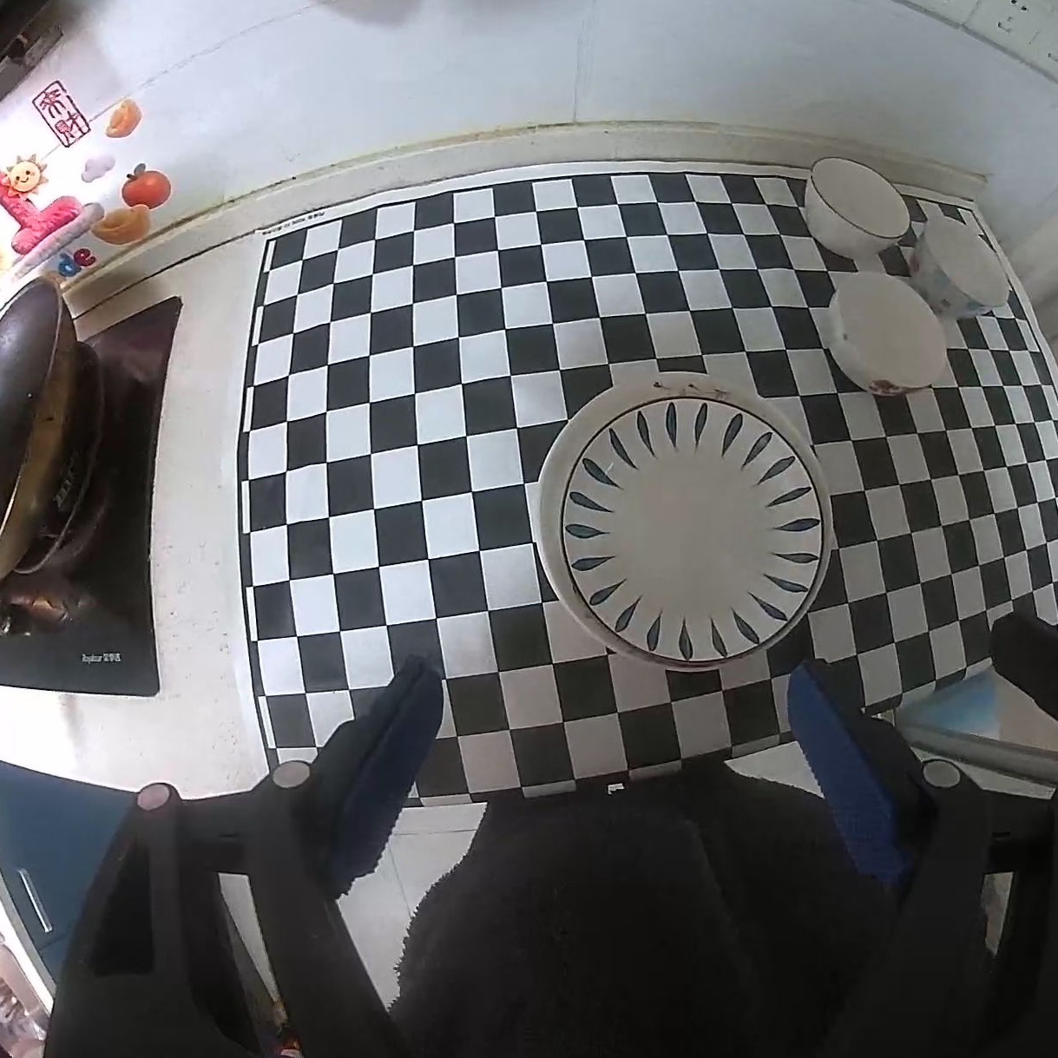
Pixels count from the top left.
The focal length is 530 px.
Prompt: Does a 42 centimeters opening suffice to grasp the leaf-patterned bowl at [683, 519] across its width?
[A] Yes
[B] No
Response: A

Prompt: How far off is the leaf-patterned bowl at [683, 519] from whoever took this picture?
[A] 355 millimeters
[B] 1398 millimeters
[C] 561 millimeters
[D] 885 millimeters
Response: A

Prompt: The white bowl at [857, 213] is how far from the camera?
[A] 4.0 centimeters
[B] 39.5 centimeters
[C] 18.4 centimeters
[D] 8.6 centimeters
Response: B

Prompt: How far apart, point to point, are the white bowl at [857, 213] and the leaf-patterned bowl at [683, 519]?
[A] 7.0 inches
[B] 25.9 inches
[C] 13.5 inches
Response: C

